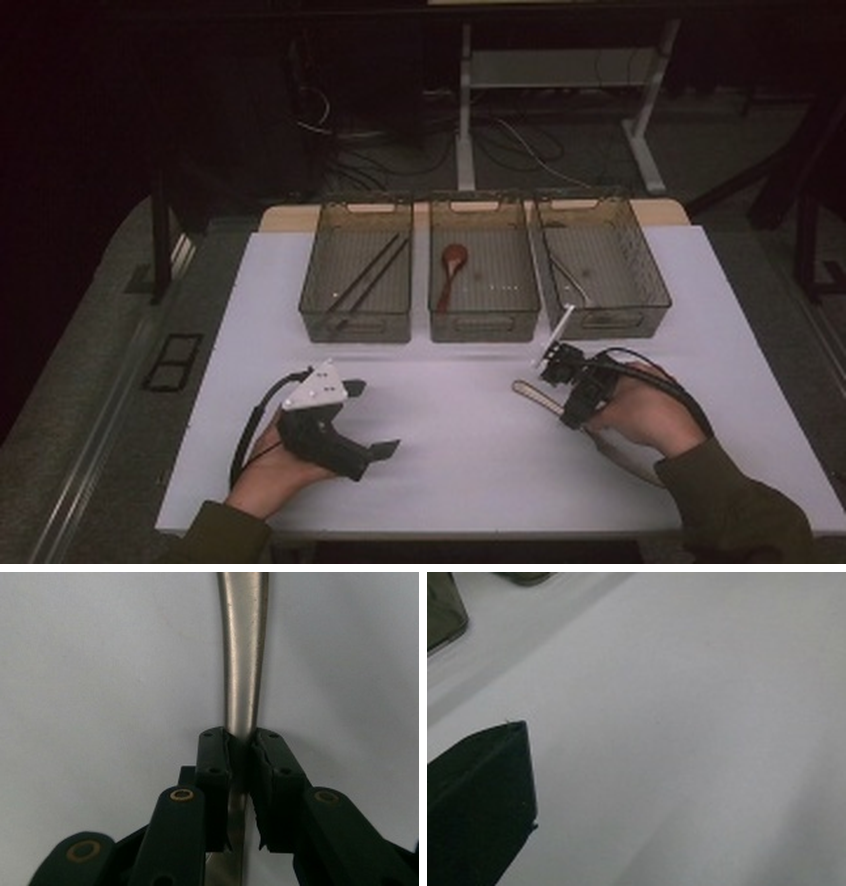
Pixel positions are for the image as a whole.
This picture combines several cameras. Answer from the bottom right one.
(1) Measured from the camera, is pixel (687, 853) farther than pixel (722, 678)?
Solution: no
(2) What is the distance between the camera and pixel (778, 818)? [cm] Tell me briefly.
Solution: The camera sees pixel (778, 818) at a depth of 14.1 cm.
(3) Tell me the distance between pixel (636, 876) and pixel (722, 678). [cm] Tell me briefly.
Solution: Going straight from pixel (636, 876) to pixel (722, 678) covers 9.0 cm.
